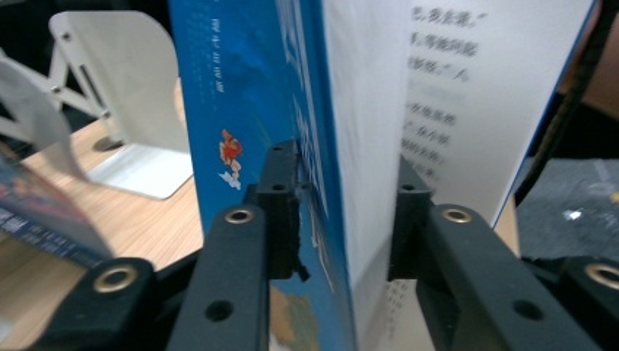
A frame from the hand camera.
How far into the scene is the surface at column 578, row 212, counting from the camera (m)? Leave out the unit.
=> 1.157
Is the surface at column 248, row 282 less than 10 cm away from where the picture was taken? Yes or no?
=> Yes.
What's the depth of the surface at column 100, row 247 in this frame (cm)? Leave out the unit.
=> 27.5
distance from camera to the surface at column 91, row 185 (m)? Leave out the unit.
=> 0.377
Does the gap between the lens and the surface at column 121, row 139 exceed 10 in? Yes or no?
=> Yes.
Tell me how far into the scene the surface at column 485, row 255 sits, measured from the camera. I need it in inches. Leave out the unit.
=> 2.4
